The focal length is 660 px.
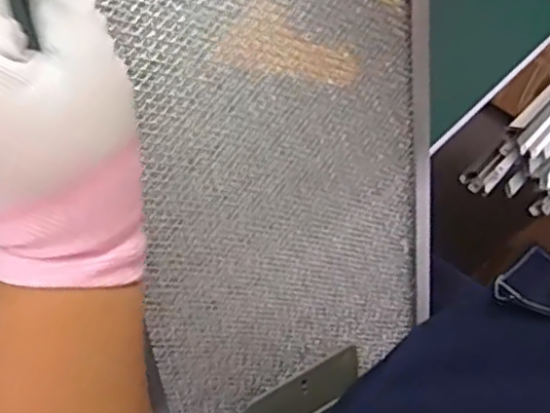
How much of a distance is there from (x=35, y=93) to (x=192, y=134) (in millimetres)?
108

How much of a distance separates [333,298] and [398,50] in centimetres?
15.9

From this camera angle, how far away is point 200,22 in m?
0.284

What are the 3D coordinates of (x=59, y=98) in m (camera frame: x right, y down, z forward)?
(-0.072, -0.036, 0.215)

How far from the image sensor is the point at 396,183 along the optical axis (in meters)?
0.406

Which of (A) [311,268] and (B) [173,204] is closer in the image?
(B) [173,204]

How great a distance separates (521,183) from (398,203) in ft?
1.041

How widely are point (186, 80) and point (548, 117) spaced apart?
0.473 meters

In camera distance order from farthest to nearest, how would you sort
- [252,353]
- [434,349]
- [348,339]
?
[348,339]
[252,353]
[434,349]

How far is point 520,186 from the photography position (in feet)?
2.245

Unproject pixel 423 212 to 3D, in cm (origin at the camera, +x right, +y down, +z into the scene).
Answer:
(9.3, 0.3, 43.0)

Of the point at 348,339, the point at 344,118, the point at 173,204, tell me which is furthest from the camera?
the point at 348,339

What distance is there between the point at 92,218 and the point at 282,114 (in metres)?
0.132

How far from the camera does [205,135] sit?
31.1 centimetres

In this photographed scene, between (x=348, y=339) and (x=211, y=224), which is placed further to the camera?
(x=348, y=339)

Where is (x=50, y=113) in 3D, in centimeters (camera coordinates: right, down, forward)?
(-7.4, -3.1, 21.1)

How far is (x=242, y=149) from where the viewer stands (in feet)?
1.070

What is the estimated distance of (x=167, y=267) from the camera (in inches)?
13.18

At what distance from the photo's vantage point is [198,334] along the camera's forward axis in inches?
14.39

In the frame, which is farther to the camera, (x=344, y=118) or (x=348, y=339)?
(x=348, y=339)

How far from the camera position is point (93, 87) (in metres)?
0.228

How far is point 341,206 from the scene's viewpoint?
0.392 m
